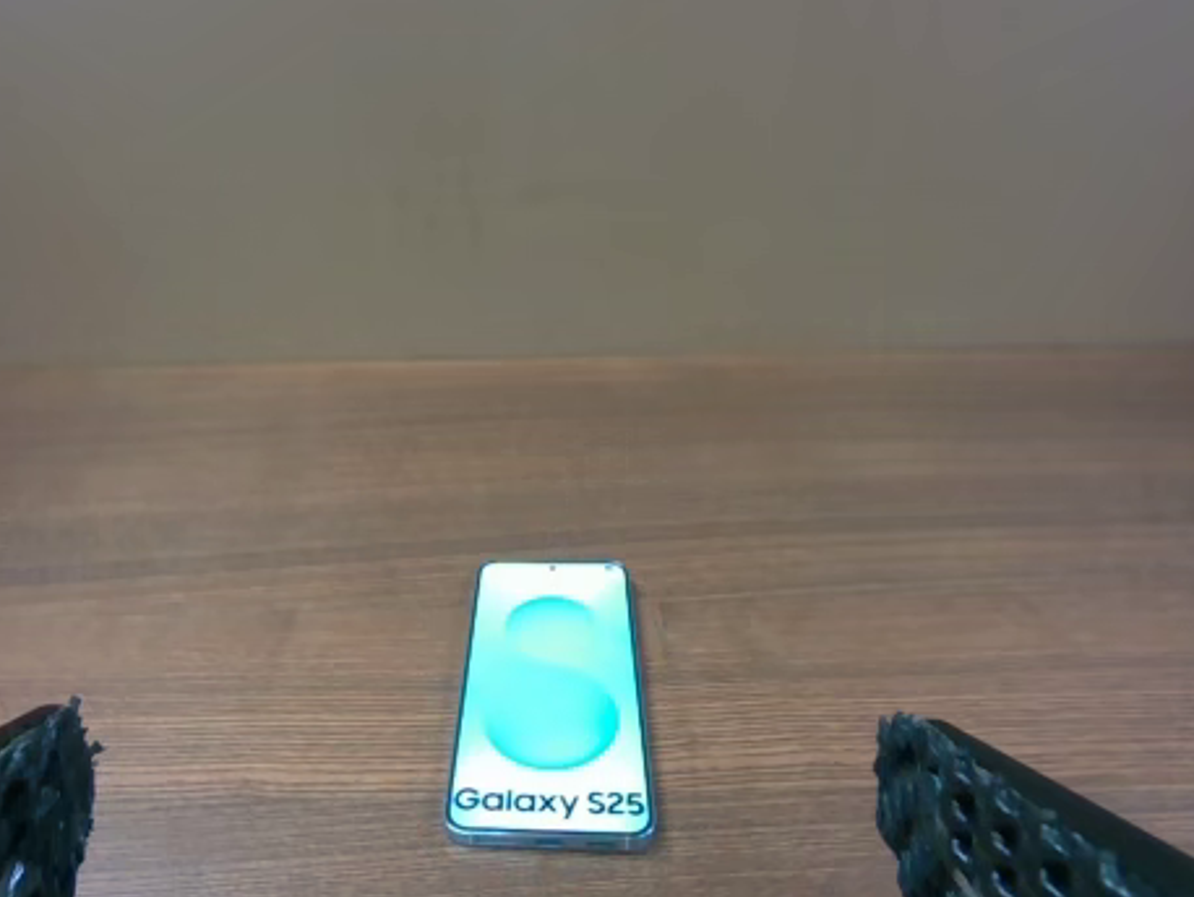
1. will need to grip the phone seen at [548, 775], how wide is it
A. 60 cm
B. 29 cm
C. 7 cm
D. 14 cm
C.
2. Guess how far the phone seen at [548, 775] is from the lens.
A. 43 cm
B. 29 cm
B.
